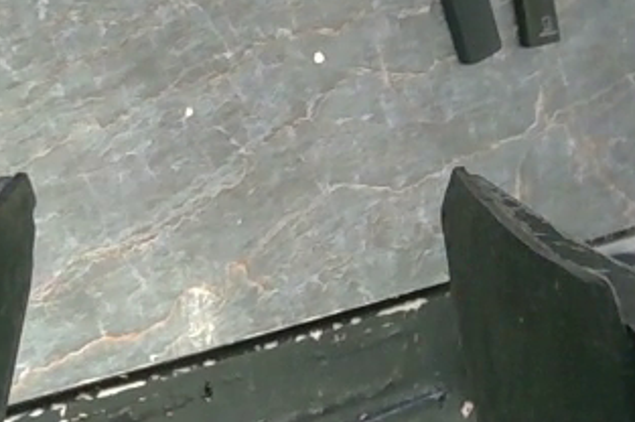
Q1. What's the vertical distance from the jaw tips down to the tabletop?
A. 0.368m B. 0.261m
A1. B

